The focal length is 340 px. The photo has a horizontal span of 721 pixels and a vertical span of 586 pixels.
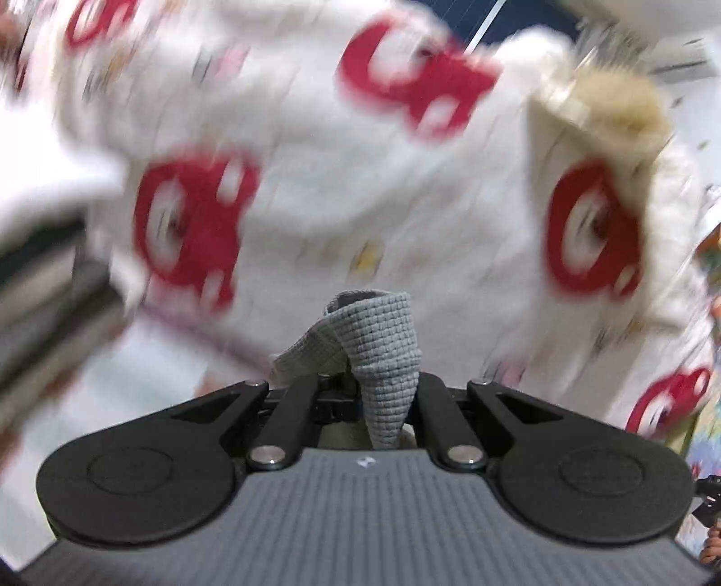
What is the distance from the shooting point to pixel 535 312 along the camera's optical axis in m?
0.458

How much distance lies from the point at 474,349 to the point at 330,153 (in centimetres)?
34.2

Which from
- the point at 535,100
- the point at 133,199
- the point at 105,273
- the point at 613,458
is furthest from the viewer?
the point at 133,199

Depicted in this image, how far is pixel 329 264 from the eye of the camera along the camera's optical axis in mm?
453

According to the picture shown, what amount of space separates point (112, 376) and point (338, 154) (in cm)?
42.1

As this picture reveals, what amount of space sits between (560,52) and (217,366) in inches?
30.96

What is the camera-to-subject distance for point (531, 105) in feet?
1.290

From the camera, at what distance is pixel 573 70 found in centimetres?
37.9

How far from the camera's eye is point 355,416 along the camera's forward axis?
0.101m

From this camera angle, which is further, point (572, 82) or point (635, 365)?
point (635, 365)

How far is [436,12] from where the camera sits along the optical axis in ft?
6.354

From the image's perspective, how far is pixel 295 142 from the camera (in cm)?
40.7

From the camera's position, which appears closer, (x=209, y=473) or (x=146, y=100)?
(x=209, y=473)

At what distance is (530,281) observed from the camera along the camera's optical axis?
44.5cm

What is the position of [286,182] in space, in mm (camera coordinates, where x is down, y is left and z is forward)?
(-126, 98, 421)

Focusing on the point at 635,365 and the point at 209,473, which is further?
the point at 635,365

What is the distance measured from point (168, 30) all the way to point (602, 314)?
849mm

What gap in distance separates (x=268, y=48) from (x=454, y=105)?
273mm

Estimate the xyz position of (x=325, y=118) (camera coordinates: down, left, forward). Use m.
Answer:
(-0.207, 0.048, 0.400)

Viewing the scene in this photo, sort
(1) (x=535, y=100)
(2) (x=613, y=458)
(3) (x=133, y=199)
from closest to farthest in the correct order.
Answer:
(2) (x=613, y=458) → (1) (x=535, y=100) → (3) (x=133, y=199)

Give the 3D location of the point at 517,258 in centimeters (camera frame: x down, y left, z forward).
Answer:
(-3.1, -21.3, 43.7)

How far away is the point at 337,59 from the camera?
39.1cm

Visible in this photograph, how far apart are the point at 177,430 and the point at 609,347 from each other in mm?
624
